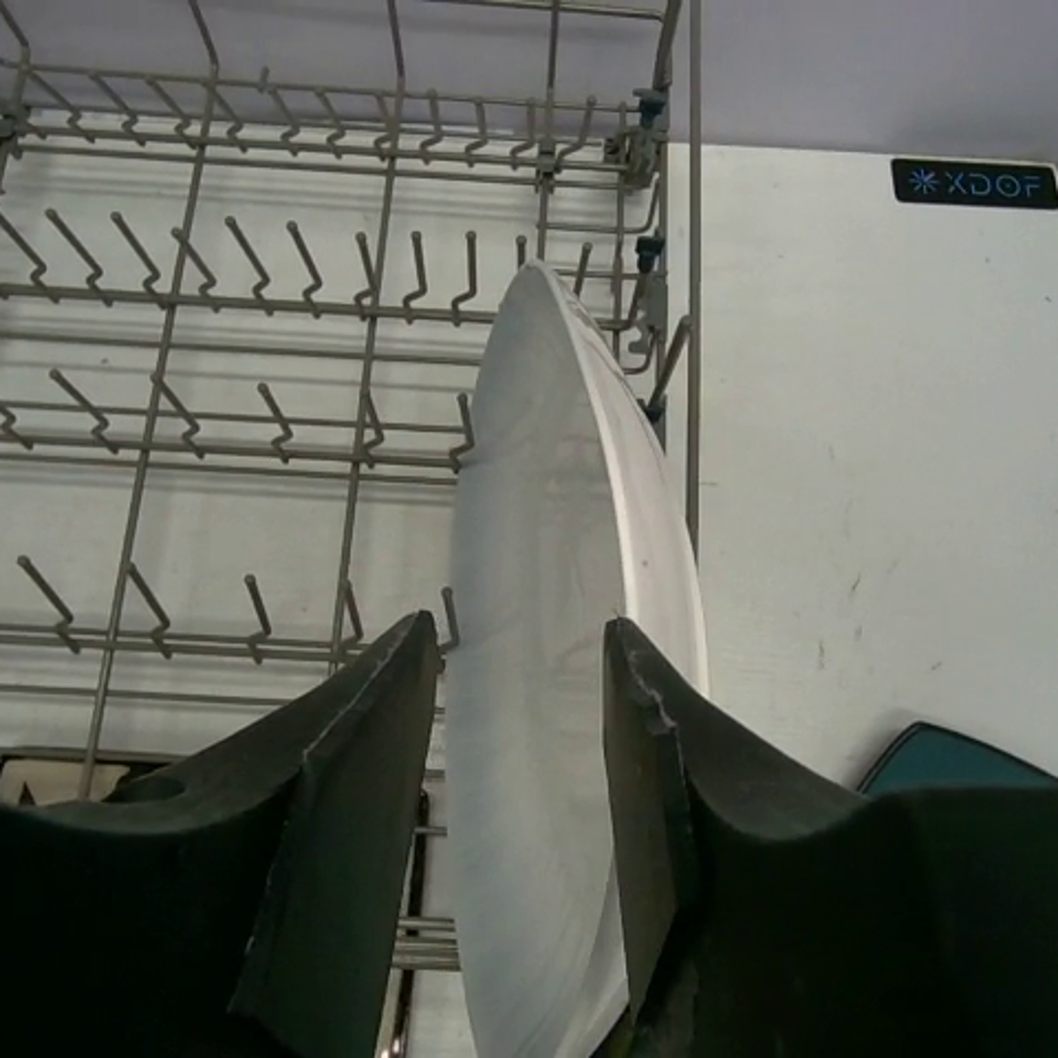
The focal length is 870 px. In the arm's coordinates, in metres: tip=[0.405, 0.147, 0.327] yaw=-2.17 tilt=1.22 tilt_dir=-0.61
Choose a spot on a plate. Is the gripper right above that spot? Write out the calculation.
Plate: at (541, 816)
Going straight down, the gripper lands at: (523, 735)
Offset right in the image ~ 0.005 m
Offset up in the image ~ -0.027 m
Image right, in the arm's axes = (cos(yaw), sin(yaw)) = (cos(-2.17), sin(-2.17)) = (-0.564, -0.826)
Image up, in the arm's axes = (-sin(yaw), cos(yaw)) = (0.826, -0.564)
Move = offset right * image right + offset up * image up = 0.005 * (-0.564, -0.826) + (-0.027) * (0.826, -0.564) = (-0.025, 0.011) m
New position = tip + move = (0.405, 0.147) + (-0.025, 0.011) = (0.380, 0.158) m
Length of the move = sqrt((-0.025)**2 + 0.011**2) = 0.027 m
Lined up (within 0.02 m)? 0.027 >= 0.02, so no
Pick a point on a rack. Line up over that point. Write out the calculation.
Rack: at (173, 309)
Going straight down, the gripper lands at: (523, 735)
Offset right in the image ~ -0.203 m
Offset up in the image ~ 0.246 m
Image right, in the arm's axes = (cos(yaw), sin(yaw)) = (cos(-2.17), sin(-2.17)) = (-0.564, -0.826)
Image up, in the arm's axes = (-sin(yaw), cos(yaw)) = (0.826, -0.564)
Move = offset right * image right + offset up * image up = -0.203 * (-0.564, -0.826) + 0.246 * (0.826, -0.564) = (0.318, 0.029) m
New position = tip + move = (0.405, 0.147) + (0.318, 0.029) = (0.723, 0.176) m
Length of the move = sqrt(0.318**2 + 0.029**2) = 0.319 m
Lined up already (within 0.02 m)? 0.319 >= 0.02, so no
